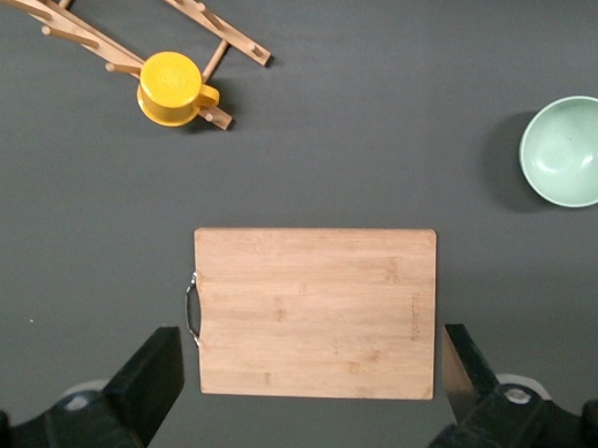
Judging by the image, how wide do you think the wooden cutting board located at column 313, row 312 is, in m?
0.328 m

